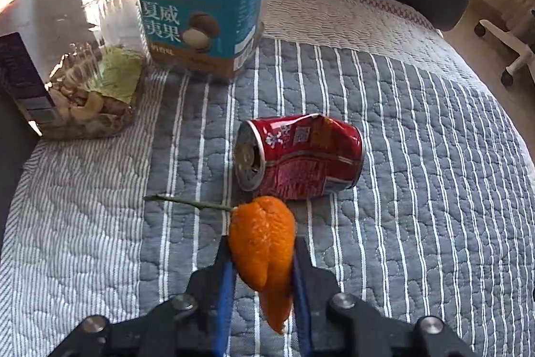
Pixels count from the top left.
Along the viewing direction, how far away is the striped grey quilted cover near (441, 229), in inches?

9.5 inches

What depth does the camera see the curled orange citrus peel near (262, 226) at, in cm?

10.0 centimeters

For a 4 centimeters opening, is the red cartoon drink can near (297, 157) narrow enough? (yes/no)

No

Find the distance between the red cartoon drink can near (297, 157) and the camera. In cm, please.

18.9 centimeters

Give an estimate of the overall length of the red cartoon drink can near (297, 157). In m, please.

0.091 meters

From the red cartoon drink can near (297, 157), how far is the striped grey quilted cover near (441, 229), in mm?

171 millimeters

